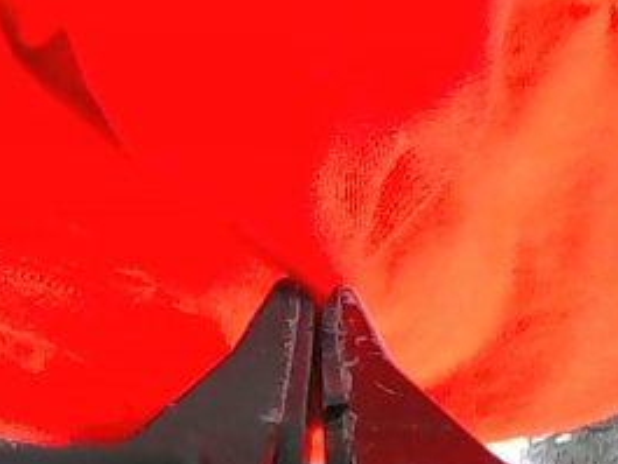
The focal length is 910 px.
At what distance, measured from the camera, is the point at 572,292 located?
0.940ft

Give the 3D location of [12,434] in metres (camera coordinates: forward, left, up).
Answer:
(0.253, 0.081, -0.055)

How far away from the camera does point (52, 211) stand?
0.233 m

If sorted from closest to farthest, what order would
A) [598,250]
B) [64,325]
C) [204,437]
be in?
[204,437] → [64,325] → [598,250]

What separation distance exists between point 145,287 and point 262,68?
0.280ft

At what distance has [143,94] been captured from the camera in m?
0.182

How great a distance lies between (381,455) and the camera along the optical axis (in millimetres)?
79

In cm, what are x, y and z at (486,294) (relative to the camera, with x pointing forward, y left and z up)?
(27.9, -5.4, -1.9)

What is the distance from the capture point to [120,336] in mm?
246

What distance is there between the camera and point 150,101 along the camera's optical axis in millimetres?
182

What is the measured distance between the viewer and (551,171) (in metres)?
0.276

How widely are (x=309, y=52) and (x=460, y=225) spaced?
0.333 feet

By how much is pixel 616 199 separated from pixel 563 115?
0.035 m

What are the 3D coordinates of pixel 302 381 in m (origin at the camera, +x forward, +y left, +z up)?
(0.103, 0.001, -0.017)

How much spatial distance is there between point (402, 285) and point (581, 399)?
0.083 meters

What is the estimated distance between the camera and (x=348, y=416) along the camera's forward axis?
0.297ft

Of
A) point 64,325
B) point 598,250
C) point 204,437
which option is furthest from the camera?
point 598,250

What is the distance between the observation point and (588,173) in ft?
0.918

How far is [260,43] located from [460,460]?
0.117 metres

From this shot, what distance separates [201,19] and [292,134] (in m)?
0.033

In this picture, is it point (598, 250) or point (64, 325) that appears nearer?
point (64, 325)
